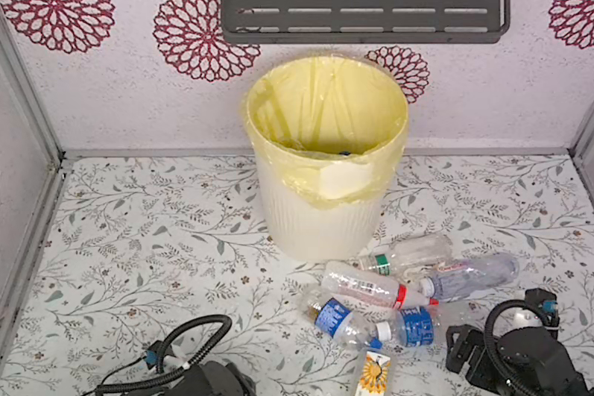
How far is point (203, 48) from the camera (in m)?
1.079
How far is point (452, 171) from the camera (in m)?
1.205
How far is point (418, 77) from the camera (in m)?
1.146
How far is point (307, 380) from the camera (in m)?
0.908
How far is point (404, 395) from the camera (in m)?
0.892
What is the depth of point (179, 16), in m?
1.027
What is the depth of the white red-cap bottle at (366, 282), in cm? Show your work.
Opposite edges: (323, 271), (409, 294)
Actual size ≈ 15.3 cm
Size in pixels = √((409 - 323)² + (294 - 271)²) = 89 px
Focal length ≈ 550 px
Distance from the camera = focal length × actual size / size in pixels = 550 × 15.3 / 89 = 94.6 cm
